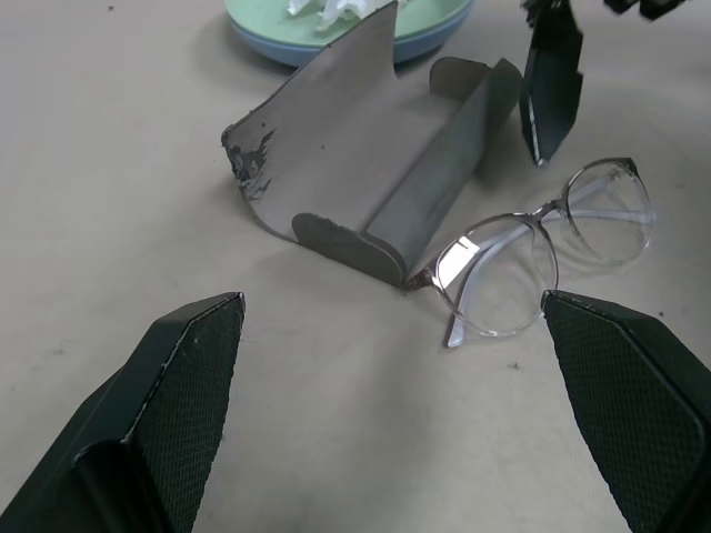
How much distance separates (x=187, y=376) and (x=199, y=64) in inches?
12.55

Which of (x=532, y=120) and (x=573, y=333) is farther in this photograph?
(x=532, y=120)

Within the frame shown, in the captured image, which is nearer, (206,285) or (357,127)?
(206,285)

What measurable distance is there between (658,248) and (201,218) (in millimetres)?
222

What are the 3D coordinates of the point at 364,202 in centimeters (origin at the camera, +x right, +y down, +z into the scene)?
(0.5, -3.4, 22.7)

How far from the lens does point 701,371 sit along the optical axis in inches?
2.50

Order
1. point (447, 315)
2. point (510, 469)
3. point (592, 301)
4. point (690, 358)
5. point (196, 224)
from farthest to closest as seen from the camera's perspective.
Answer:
point (196, 224) > point (447, 315) > point (510, 469) > point (592, 301) > point (690, 358)

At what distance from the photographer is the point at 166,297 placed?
0.654ft

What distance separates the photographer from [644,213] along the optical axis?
0.685 ft

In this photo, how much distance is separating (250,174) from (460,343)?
12.2 centimetres

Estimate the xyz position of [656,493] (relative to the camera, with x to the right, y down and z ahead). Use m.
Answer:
(0.045, 0.034, 0.064)

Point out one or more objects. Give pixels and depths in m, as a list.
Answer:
- pale blue plate [291,51]: 0.286 m

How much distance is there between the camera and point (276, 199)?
225mm

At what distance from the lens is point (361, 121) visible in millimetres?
270

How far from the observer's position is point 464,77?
0.856 ft

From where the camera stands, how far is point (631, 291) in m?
0.185

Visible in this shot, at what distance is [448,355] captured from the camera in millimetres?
172

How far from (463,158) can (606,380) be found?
161 millimetres
